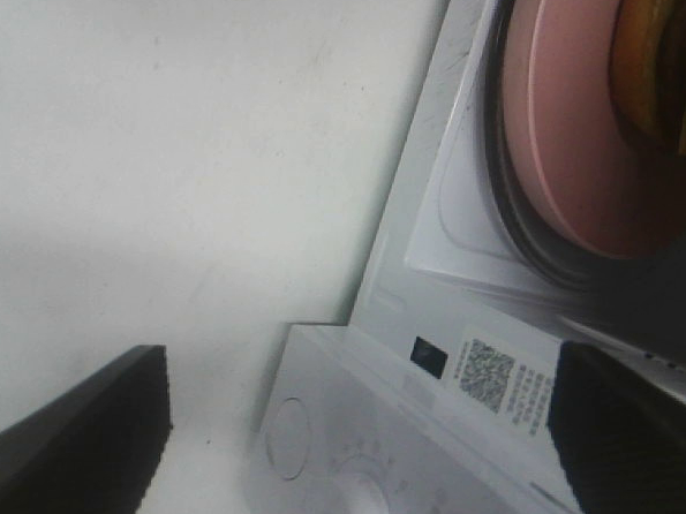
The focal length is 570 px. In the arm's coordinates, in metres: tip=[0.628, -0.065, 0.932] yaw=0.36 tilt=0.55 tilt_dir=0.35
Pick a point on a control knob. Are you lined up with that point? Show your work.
Control knob: at (367, 508)
Spot straight below the gripper: (148, 184)
Offset right in the picture ≈ 0.037 m
Offset up in the picture ≈ -0.098 m
Picture right, in the arm's axes = (cos(yaw), sin(yaw)) = (cos(0.36), sin(0.36)) = (0.936, 0.352)
Picture up, in the arm's axes = (-sin(yaw), cos(yaw)) = (-0.352, 0.936)
Move = offset right * picture right + offset up * picture up = 0.037 * (0.936, 0.352) + (-0.098) * (-0.352, 0.936) = (0.069, -0.079) m
Target = tip + move = (0.628, -0.065) + (0.069, -0.079) = (0.697, -0.144) m
Distance to move = sqrt(0.069^2 + (-0.079)^2) = 0.105 m
Lined up (within 0.02 m)? 0.105 >= 0.02, so no
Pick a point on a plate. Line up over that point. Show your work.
Plate: at (570, 122)
Spot straight below the gripper: (148, 184)
Offset right in the picture ≈ 0.205 m
Offset up in the picture ≈ 0.020 m
Picture right, in the arm's axes = (cos(yaw), sin(yaw)) = (cos(0.36), sin(0.36)) = (0.936, 0.352)
Picture up, in the arm's axes = (-sin(yaw), cos(yaw)) = (-0.352, 0.936)
Move = offset right * picture right + offset up * picture up = 0.205 * (0.936, 0.352) + 0.020 * (-0.352, 0.936) = (0.185, 0.091) m
Target = tip + move = (0.628, -0.065) + (0.185, 0.091) = (0.813, 0.026) m
Distance to move = sqrt(0.185^2 + 0.091^2) = 0.206 m
Lined up to begin with (within 0.02 m)? 0.206 >= 0.02, so no
